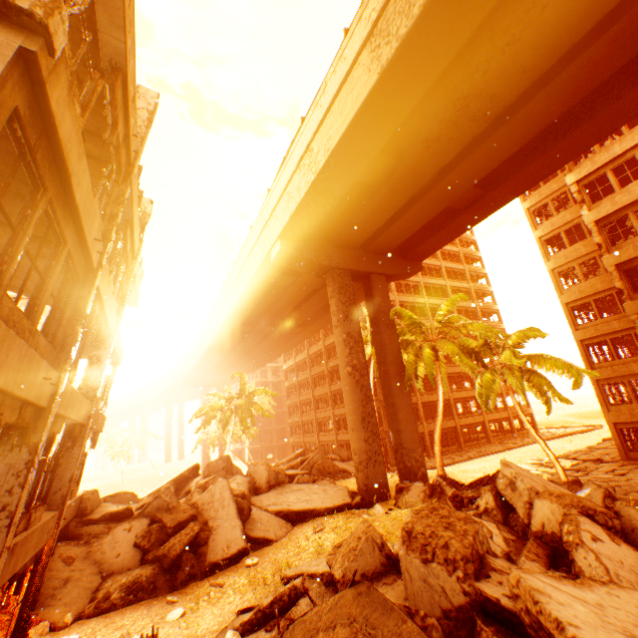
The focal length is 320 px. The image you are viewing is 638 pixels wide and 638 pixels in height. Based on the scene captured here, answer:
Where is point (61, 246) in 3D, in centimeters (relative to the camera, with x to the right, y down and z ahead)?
(-442, -124, 548)

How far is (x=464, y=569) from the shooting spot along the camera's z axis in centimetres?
472

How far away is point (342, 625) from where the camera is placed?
347 cm

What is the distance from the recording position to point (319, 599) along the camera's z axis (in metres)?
6.34

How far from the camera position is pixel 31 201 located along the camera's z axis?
4.23m

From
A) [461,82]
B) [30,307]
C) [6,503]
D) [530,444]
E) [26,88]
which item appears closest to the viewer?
[26,88]

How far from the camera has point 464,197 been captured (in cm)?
1802

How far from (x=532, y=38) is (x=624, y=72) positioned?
578 centimetres

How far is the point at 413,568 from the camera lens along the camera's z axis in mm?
5070

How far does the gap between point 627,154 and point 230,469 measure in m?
29.7

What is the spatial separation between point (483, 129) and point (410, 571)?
15.5m

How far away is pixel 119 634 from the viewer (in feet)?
25.7

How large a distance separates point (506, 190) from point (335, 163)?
10165 mm

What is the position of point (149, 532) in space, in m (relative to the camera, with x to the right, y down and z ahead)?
(-5.90, 7.43, 11.08)

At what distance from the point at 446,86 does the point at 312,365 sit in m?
38.8

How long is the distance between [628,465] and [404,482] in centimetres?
1604

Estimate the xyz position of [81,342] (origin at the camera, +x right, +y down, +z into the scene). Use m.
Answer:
(-6.09, 0.60, 8.17)

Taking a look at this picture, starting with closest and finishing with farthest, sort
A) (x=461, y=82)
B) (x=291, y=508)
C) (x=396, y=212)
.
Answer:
1. (x=461, y=82)
2. (x=291, y=508)
3. (x=396, y=212)

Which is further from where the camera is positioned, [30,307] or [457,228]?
[457,228]

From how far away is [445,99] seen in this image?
12602 millimetres

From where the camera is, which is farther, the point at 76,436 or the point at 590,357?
the point at 590,357

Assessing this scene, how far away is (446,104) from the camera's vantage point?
12.6 meters

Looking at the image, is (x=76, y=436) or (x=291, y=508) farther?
(x=291, y=508)
